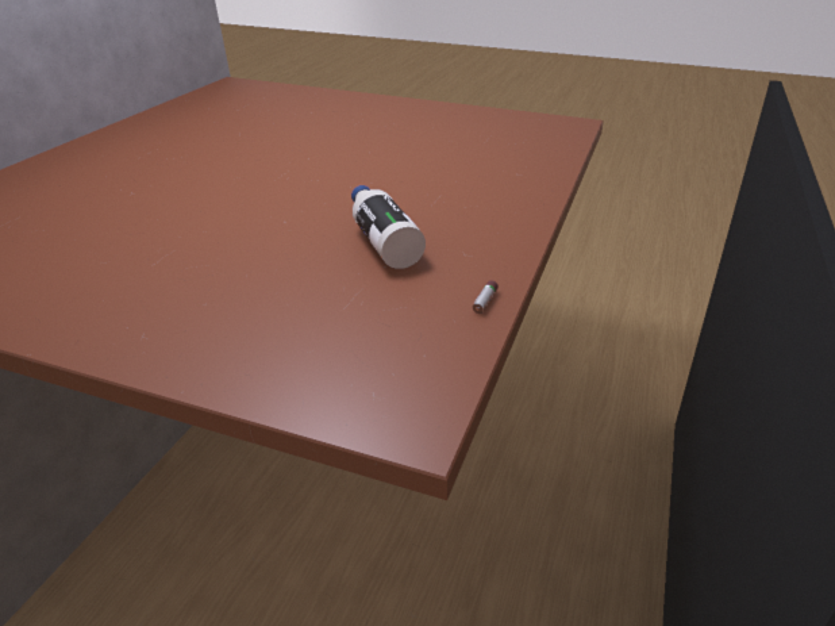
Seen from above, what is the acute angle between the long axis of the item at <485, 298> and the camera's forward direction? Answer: approx. 27 deg
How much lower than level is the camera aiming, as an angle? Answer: approx. 37 deg
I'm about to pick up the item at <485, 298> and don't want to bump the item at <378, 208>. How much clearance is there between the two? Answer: approx. 4 inches
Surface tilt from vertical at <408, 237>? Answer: approx. 0 deg
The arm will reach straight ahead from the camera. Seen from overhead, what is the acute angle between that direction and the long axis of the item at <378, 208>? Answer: approx. 21 deg
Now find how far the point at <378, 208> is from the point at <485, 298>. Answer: approx. 8 inches
